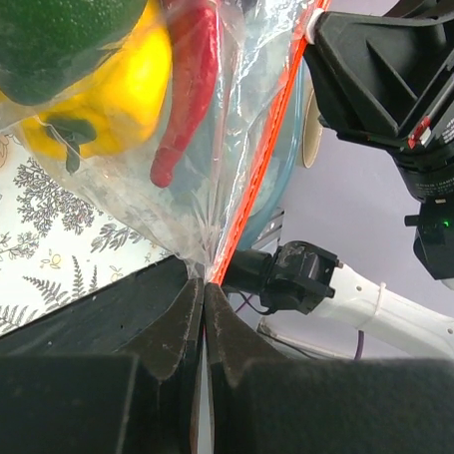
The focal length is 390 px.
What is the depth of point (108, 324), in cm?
34.5
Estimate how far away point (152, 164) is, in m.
0.150
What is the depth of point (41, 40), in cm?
9.8
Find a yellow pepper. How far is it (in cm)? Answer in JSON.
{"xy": [111, 117], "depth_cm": 14.1}
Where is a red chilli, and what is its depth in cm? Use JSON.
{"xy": [193, 30], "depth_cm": 13.6}
